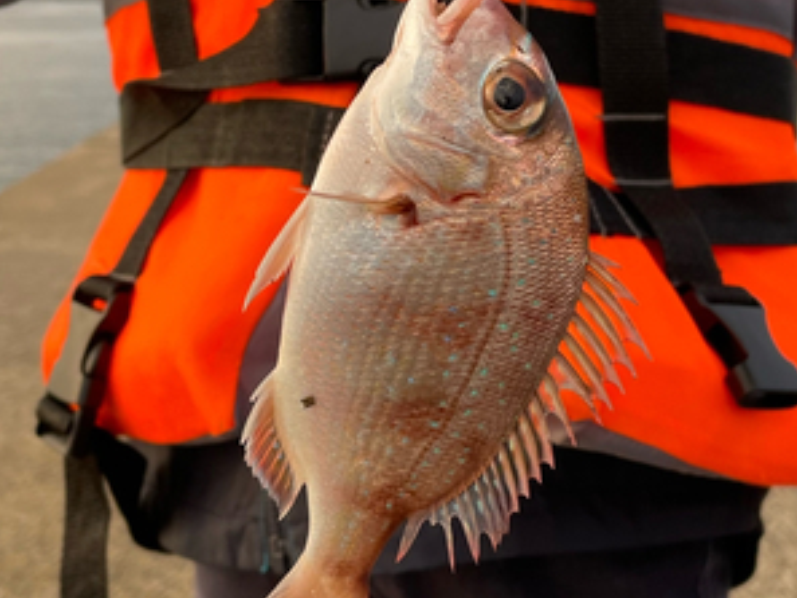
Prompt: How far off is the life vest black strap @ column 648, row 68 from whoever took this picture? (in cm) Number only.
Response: 70.1

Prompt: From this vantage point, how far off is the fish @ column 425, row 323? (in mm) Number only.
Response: 541

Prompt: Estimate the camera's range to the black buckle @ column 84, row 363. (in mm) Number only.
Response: 721

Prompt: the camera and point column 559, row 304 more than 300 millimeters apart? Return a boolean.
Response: true

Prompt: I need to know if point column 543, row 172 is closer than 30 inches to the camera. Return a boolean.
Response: true

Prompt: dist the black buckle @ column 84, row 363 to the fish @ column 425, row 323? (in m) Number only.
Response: 0.239

